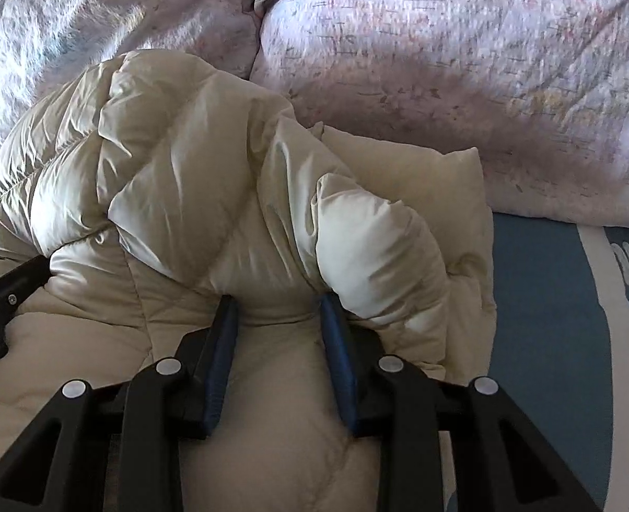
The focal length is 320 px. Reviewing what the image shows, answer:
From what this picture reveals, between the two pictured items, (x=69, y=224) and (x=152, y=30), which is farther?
(x=152, y=30)

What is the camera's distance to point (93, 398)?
0.199 feet

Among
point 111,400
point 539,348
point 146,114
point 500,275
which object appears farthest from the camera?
point 500,275

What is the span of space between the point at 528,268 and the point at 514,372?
0.061 metres

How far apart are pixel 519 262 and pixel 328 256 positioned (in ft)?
0.439

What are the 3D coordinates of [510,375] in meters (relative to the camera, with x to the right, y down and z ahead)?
(0.095, 0.058, 0.127)

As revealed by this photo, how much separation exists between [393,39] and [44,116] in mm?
181

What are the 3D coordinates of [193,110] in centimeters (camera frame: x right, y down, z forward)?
(-4.1, -4.9, 9.6)

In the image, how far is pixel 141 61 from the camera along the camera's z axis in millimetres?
99

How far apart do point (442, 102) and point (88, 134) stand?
0.169m

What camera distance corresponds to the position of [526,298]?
0.146m

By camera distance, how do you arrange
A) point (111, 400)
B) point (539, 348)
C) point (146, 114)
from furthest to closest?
point (539, 348), point (146, 114), point (111, 400)

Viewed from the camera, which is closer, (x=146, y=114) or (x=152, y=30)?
(x=146, y=114)

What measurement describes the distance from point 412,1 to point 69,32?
0.227m

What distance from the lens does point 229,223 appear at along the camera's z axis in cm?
10.0

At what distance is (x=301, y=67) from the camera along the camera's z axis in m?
0.170

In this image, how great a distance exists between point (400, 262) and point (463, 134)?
11.8cm

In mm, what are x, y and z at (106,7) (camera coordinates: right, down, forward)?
(-133, -162, 131)

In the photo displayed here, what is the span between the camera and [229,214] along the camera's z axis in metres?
0.100

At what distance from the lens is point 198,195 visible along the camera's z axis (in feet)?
0.314

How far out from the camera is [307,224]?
93 millimetres

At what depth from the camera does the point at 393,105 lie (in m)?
0.161

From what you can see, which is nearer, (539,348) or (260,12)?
(539,348)
